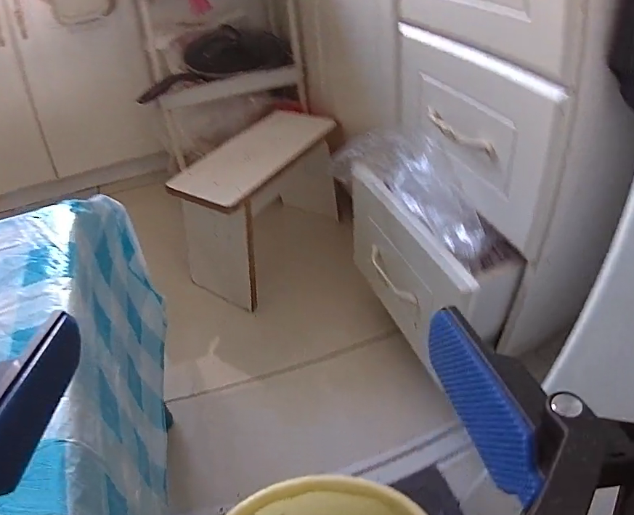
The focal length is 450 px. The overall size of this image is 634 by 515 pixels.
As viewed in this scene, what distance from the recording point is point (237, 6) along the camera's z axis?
105.2cm

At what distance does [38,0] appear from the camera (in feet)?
2.789

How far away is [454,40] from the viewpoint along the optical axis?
51.2 cm

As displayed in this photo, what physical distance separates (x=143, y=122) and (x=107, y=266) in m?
0.824

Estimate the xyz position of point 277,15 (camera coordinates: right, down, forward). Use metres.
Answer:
(-0.092, -0.642, 1.068)

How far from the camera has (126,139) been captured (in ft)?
3.916

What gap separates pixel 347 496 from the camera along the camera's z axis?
39.2cm

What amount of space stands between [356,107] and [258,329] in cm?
47.2

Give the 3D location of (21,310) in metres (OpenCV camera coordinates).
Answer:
(-0.247, 0.054, 0.320)

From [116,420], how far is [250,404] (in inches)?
15.25

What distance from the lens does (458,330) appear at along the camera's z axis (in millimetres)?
103

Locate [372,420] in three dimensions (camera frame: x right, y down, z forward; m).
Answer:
(0.096, 0.267, 0.696)

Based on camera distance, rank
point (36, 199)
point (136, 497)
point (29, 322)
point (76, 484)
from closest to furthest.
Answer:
point (76, 484), point (29, 322), point (136, 497), point (36, 199)

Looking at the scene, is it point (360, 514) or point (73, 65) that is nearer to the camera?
point (360, 514)

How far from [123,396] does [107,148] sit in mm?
997

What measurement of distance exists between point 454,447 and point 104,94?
119.0 centimetres

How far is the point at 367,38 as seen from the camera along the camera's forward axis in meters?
0.705

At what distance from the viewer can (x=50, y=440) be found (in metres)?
0.229

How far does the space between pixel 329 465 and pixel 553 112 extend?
0.564 m

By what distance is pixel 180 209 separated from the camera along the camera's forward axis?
1.165 meters

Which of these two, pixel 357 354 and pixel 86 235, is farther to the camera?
pixel 357 354

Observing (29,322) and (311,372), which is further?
(311,372)

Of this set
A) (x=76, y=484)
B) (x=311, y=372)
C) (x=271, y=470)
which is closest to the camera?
(x=76, y=484)
